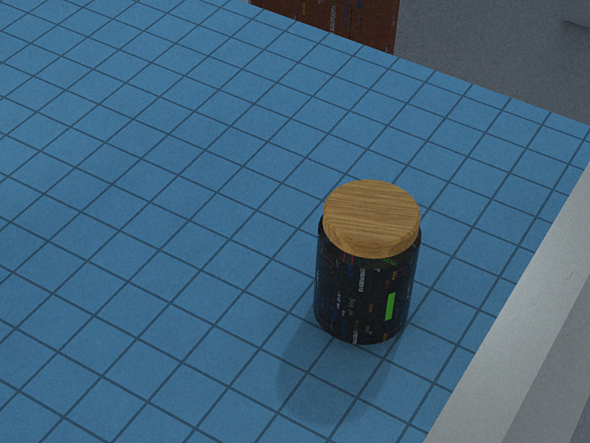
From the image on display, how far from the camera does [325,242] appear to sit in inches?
25.67

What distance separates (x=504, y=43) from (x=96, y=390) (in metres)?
2.149

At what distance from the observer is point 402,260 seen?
643 mm

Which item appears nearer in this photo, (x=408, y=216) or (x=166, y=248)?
(x=408, y=216)

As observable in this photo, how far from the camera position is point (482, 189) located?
828 millimetres

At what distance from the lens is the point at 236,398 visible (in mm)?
666

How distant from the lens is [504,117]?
901 mm

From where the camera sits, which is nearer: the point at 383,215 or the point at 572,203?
the point at 572,203

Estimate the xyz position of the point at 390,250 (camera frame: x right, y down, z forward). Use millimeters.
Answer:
(63, 19, 633)

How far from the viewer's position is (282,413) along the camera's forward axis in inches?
25.91

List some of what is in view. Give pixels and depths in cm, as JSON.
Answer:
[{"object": "jar", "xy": [366, 261], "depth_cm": 63.8}]

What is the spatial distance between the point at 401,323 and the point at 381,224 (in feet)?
0.314

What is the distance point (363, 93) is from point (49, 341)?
15.47 inches

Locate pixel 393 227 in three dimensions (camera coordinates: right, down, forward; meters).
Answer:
(0.066, 0.004, 0.639)

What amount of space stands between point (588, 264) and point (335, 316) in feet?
1.161

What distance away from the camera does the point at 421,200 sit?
2.676 feet

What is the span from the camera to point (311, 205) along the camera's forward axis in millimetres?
807

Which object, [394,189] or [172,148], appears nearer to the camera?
[394,189]
